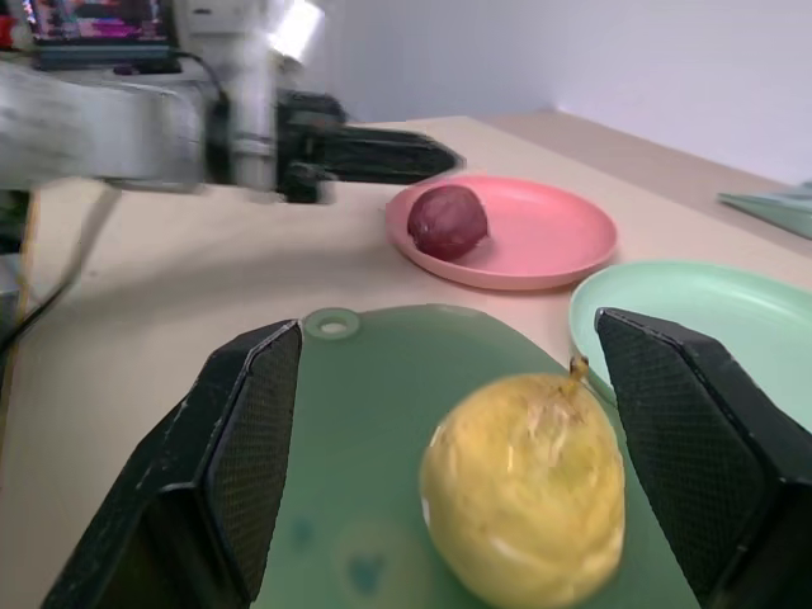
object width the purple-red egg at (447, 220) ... 6.0 cm
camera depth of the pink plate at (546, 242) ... 42.6 cm
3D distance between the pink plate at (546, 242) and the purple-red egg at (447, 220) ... 9.9 cm
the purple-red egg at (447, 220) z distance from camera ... 38.4 cm
